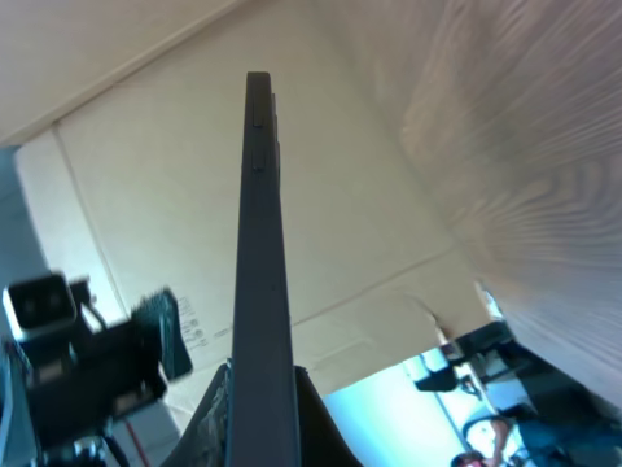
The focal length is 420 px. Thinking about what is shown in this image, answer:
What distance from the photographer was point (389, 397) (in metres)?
3.527

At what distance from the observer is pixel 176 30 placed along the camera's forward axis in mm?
775

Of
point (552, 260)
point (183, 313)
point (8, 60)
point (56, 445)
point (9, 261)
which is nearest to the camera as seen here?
point (56, 445)

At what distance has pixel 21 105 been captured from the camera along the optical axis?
69.3cm

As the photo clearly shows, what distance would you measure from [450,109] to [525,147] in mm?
120

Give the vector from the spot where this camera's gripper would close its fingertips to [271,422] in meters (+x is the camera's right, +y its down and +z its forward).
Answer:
(0.003, -0.008, -0.036)

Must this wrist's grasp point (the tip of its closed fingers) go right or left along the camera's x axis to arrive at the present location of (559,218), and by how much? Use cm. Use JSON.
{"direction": "right", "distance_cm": 21.0}

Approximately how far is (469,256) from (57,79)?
0.774m

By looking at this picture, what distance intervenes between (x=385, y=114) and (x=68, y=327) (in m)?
0.596

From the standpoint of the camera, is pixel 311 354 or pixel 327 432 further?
pixel 311 354

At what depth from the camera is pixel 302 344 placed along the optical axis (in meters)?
0.817

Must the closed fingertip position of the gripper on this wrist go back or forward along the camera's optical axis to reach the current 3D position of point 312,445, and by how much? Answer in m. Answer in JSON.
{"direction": "back", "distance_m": 0.035}

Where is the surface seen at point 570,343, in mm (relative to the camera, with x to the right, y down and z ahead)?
(299, 127, 510)

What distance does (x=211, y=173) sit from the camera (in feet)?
2.655

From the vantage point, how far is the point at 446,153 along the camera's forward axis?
539mm

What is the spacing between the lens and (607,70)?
224 mm

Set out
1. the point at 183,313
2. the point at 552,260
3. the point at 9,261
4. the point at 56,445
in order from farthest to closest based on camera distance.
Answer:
the point at 9,261, the point at 183,313, the point at 552,260, the point at 56,445

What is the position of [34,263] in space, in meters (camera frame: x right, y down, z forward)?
(-1.402, 0.155, 2.007)

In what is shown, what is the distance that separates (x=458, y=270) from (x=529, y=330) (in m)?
0.192

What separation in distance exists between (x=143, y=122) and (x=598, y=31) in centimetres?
77.2

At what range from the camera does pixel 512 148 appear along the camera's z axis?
36.5cm

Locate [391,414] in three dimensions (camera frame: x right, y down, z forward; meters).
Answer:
(0.660, 1.489, 3.522)

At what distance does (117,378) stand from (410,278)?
0.616 metres

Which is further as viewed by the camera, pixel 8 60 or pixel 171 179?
pixel 171 179

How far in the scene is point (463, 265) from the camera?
81.3 centimetres

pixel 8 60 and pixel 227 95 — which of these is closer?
pixel 8 60

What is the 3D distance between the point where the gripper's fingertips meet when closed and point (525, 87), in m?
0.288
